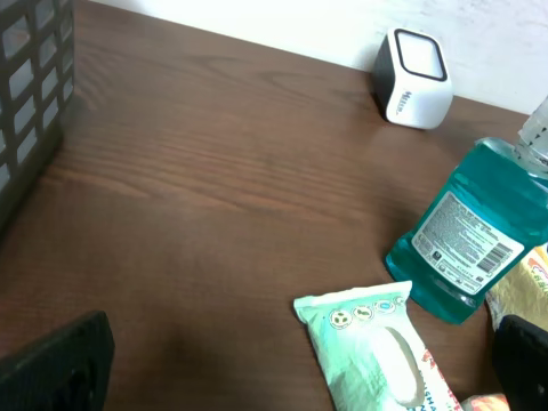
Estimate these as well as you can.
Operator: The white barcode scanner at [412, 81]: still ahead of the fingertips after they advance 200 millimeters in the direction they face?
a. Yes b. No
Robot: a.
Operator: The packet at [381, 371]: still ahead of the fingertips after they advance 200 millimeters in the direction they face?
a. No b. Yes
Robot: a.
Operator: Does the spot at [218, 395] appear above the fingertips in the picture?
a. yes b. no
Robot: b.
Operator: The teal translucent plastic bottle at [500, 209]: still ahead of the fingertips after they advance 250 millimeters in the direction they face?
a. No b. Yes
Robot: a.
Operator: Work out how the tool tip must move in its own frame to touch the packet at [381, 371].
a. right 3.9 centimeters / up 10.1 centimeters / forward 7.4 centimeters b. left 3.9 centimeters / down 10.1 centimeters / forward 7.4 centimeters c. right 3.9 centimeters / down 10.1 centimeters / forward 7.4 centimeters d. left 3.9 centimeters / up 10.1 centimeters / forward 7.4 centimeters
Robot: c.
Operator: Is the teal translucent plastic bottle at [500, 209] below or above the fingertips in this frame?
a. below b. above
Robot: b.
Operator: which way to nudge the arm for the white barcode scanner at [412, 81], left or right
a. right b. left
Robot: a.
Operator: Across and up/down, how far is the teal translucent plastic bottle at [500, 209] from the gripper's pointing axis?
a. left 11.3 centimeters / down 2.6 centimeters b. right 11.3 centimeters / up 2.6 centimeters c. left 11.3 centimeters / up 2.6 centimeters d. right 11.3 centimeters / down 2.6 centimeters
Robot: d.
